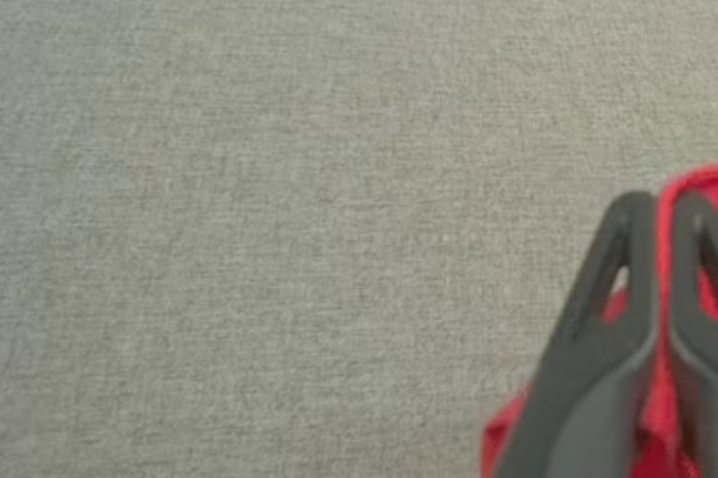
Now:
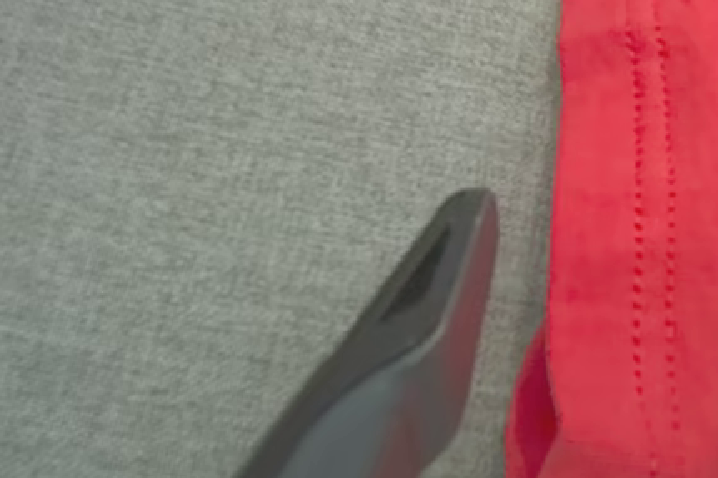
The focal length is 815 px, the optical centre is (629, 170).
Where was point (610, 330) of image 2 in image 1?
out of view
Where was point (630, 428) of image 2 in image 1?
out of view
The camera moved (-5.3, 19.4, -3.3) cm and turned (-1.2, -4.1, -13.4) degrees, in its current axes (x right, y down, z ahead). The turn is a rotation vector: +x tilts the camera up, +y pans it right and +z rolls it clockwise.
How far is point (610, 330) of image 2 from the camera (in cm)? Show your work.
Match in image 1: out of view, so can't triangulate
Depth ≈ 10.8 cm
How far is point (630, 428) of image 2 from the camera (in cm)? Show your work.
Match in image 1: out of view, so can't triangulate
Depth ≈ 10.0 cm
